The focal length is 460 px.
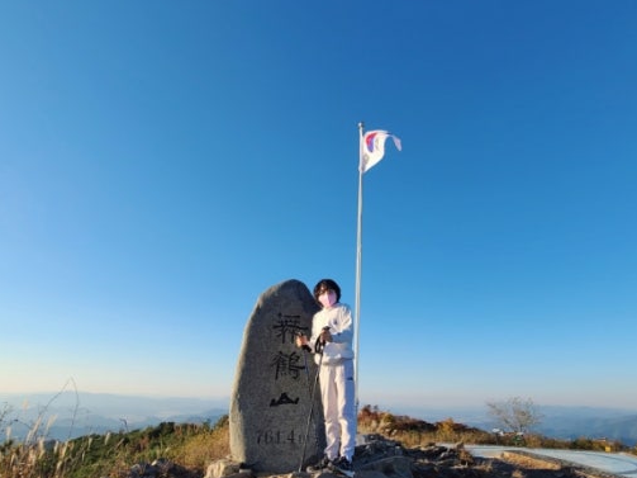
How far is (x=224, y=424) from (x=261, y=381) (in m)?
7.55

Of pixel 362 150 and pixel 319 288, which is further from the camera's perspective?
pixel 362 150

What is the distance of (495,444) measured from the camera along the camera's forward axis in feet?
49.7

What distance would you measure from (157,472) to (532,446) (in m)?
12.8

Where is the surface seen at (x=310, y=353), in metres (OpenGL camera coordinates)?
(-0.11, -1.79, -6.93)

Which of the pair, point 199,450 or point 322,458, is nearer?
point 322,458

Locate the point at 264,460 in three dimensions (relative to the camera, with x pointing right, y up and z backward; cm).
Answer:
(-80, -332, -662)

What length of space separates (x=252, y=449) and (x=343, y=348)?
227 centimetres

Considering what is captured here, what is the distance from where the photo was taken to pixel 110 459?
998 centimetres

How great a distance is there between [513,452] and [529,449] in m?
2.71

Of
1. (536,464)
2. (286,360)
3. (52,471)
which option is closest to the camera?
(286,360)

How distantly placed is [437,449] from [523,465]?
2.07 metres

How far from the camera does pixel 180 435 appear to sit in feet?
43.9

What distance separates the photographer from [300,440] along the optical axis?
22.1 ft

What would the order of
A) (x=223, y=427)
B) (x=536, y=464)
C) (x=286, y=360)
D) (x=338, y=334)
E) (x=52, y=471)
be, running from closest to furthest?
(x=338, y=334) < (x=286, y=360) < (x=52, y=471) < (x=536, y=464) < (x=223, y=427)

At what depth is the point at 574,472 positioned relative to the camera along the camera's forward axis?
9.76 metres

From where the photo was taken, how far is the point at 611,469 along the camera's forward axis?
10633 millimetres

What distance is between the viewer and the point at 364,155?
39.3 feet

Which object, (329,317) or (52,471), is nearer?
(329,317)

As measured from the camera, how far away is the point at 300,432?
22.2 ft

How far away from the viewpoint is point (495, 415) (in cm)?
2169

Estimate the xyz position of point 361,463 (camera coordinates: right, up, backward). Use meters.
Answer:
(0.66, -3.44, -6.76)

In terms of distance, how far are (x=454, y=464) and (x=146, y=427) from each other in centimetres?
1070
